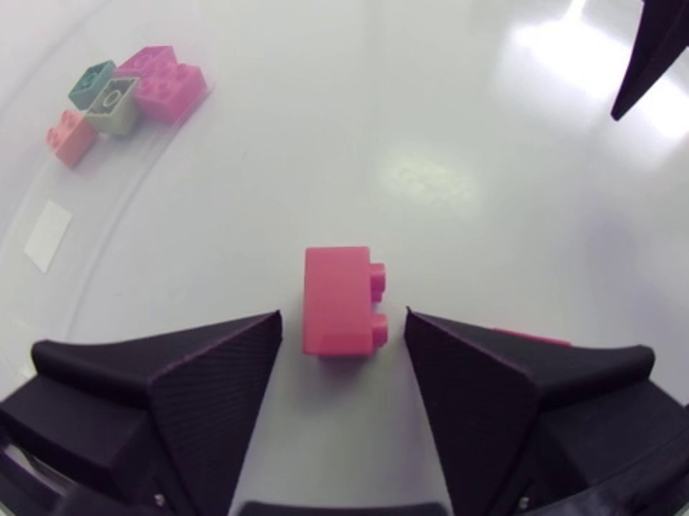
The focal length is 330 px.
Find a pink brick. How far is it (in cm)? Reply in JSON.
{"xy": [345, 330], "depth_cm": 8.4}
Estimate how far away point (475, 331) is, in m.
0.073
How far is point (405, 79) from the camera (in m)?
0.169
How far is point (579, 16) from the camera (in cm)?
21.8
